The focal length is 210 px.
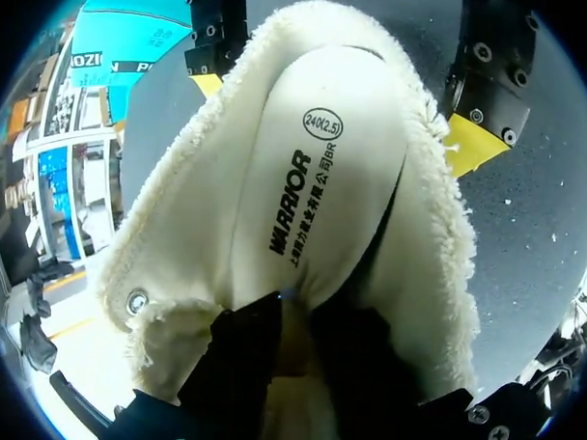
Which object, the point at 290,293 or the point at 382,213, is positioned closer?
the point at 382,213

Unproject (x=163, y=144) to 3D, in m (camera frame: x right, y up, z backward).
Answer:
(-0.148, 0.087, -0.187)

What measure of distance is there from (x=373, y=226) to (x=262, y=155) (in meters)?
0.051

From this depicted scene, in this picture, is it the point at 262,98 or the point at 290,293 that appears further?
the point at 290,293

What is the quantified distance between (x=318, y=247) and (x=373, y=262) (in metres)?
0.024

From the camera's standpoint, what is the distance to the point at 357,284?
83 mm

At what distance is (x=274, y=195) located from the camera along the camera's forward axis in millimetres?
82

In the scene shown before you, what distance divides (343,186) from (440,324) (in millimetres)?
57

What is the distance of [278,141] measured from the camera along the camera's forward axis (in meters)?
0.075

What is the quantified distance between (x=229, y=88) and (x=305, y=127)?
3.2 centimetres

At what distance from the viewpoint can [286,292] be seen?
3.76 inches

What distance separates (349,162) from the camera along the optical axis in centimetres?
6.9

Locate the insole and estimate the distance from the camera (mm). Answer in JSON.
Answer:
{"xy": [310, 178], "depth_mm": 75}

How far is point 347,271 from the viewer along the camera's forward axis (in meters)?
0.082

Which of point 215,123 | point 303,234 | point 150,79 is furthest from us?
point 150,79

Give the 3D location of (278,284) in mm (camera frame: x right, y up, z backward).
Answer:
(-7, -31, -95)

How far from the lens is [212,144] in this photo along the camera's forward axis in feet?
0.210

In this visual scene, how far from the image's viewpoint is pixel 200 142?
0.195 feet
